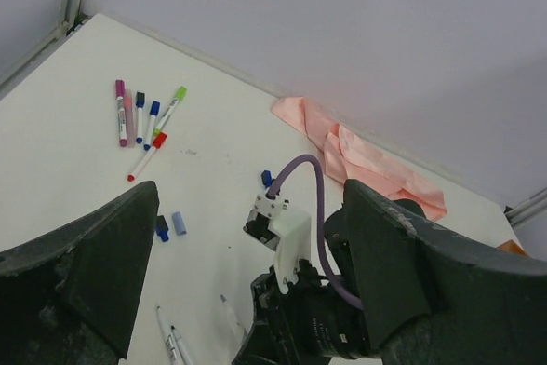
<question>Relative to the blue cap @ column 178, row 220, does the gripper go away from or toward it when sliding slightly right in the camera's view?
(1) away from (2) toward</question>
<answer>(1) away from</answer>
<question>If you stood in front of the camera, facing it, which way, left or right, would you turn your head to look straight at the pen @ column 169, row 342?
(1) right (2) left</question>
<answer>(1) right</answer>
